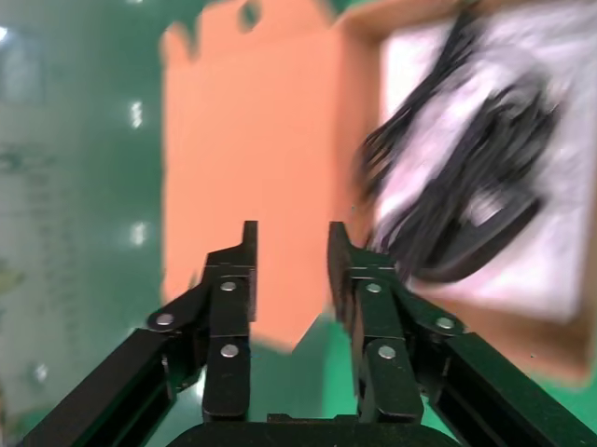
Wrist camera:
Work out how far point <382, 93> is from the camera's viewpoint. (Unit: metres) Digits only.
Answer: 0.334
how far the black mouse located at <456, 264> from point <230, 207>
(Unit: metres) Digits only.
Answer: 0.208
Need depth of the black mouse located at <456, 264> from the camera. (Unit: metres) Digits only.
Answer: 0.299
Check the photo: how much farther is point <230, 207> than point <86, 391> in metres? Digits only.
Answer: 0.313
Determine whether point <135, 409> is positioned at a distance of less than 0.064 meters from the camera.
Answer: no
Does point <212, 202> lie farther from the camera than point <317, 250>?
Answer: yes
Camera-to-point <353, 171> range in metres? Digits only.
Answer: 0.340
